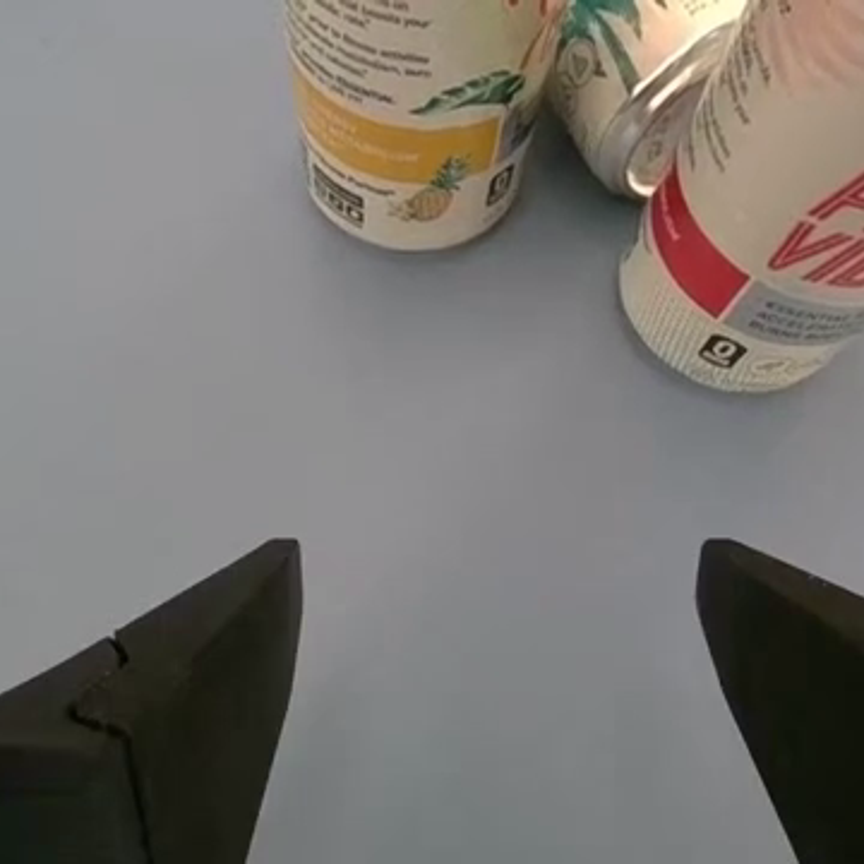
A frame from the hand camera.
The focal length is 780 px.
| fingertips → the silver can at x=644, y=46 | 4.9in |
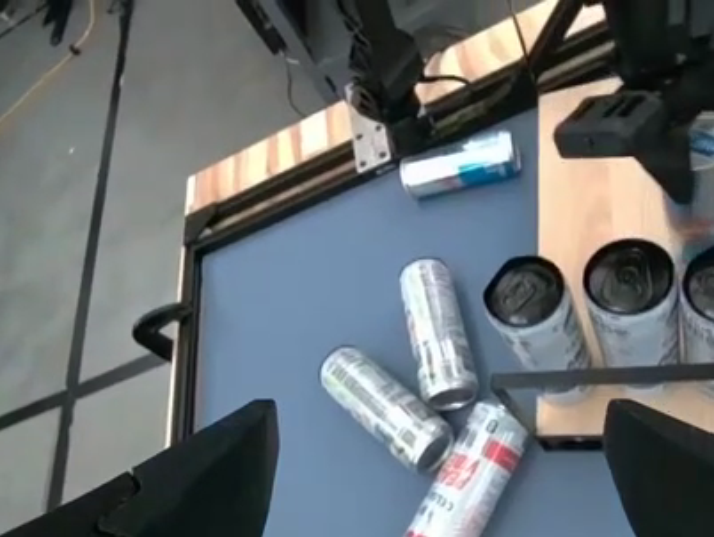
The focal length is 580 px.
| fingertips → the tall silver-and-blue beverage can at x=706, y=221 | 15.1in |
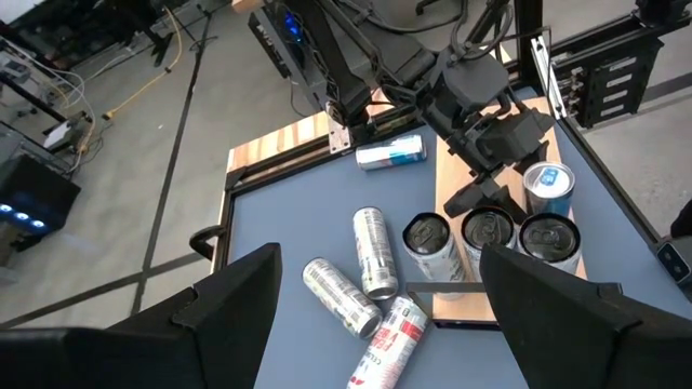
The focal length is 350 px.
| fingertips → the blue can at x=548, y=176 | 14.9in |
